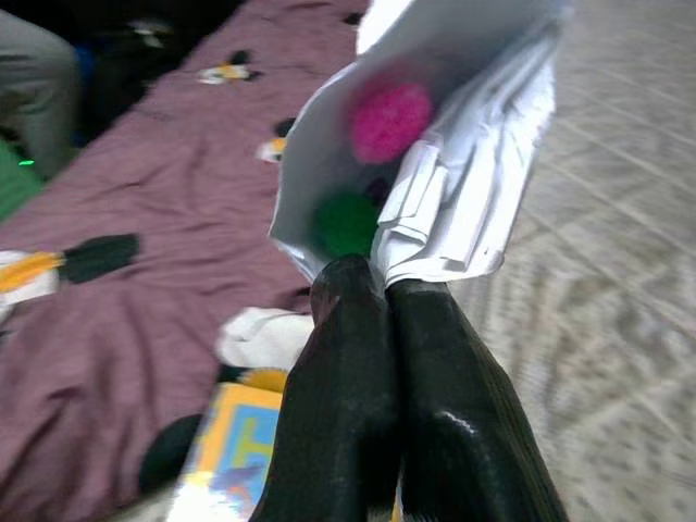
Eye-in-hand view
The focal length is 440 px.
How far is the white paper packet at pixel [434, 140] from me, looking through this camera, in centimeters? That's 10.1 cm.
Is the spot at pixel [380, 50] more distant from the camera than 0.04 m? yes
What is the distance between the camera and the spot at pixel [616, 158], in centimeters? 61.6 cm from the camera.
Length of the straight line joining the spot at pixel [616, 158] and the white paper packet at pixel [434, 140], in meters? 0.635 m or so.
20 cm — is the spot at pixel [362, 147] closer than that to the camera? yes
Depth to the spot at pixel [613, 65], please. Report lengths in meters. 0.806 m.
